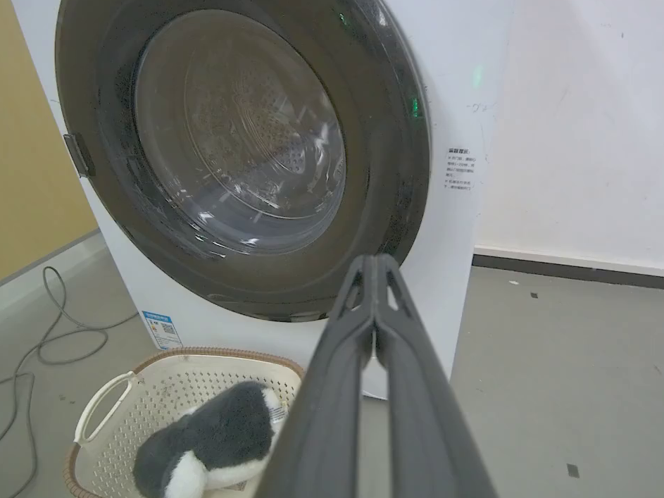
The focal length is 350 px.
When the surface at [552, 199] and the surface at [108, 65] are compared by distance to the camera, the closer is the surface at [108, 65].
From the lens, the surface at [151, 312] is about 715 mm away.
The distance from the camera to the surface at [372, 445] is 593 mm.
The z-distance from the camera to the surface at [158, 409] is 614 mm.
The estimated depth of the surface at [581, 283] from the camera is 907 mm.
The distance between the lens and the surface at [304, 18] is 322 mm.
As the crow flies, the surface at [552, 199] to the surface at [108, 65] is 901 mm.
